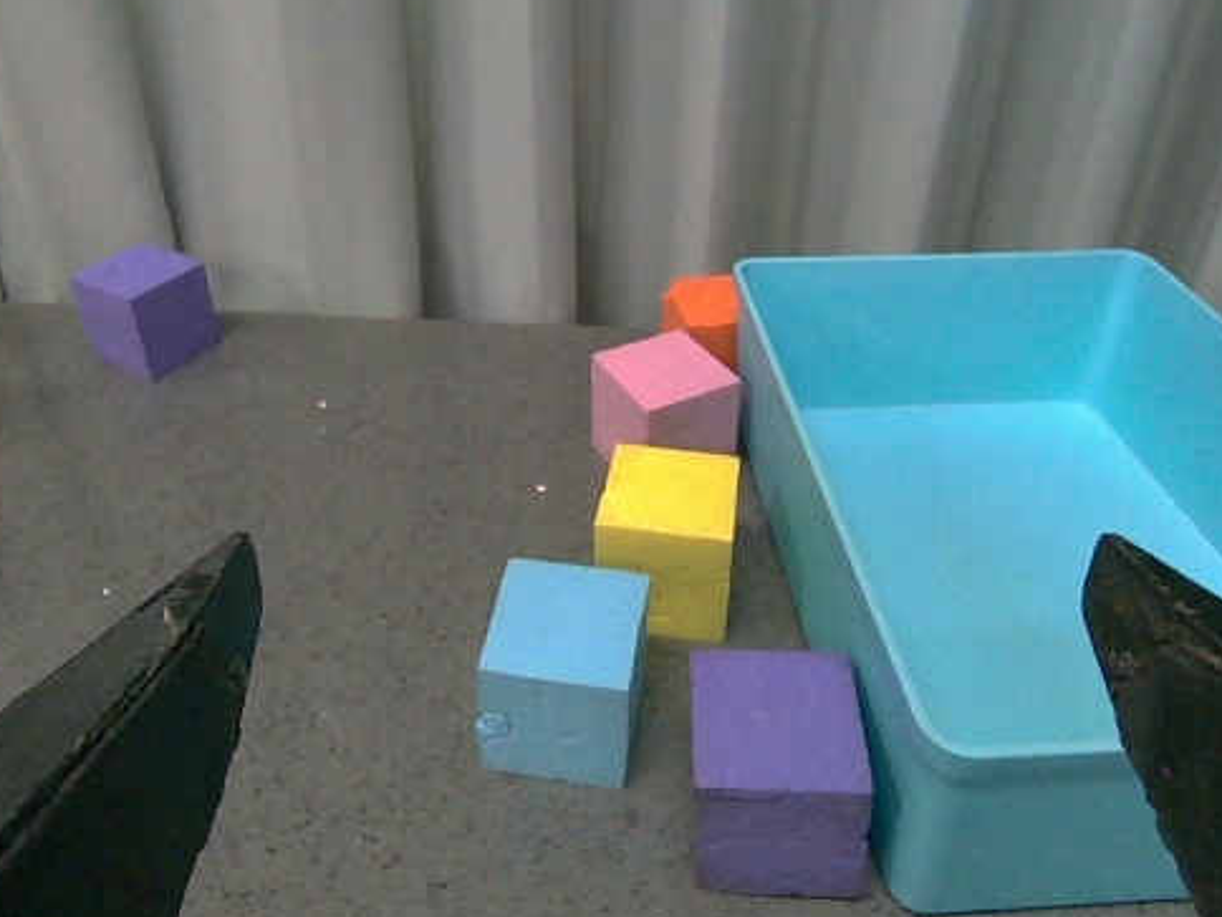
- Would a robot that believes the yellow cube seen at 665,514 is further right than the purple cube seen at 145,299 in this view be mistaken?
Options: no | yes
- no
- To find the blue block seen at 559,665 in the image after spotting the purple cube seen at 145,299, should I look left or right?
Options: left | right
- right
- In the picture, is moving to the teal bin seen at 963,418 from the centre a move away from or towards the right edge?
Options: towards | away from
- towards
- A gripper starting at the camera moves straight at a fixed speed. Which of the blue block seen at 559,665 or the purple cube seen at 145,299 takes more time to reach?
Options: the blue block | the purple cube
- the purple cube
